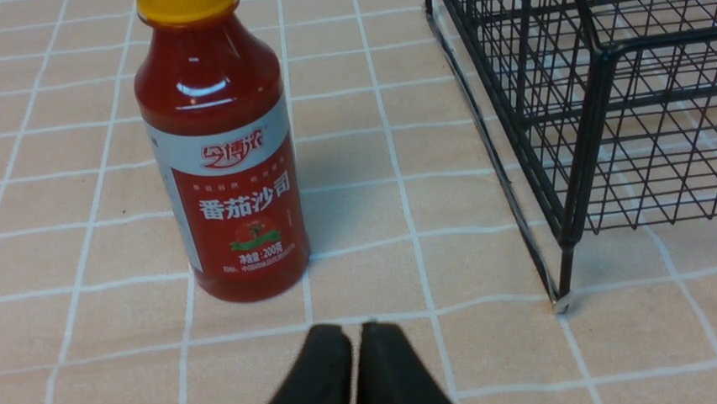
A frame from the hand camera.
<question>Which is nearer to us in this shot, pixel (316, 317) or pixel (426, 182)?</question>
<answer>pixel (316, 317)</answer>
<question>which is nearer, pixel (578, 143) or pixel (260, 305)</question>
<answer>That's pixel (578, 143).</answer>
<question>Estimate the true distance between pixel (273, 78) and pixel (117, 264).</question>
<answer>My estimate is 134 millimeters.</answer>
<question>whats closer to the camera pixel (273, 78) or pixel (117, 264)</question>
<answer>Pixel (273, 78) is closest.</answer>
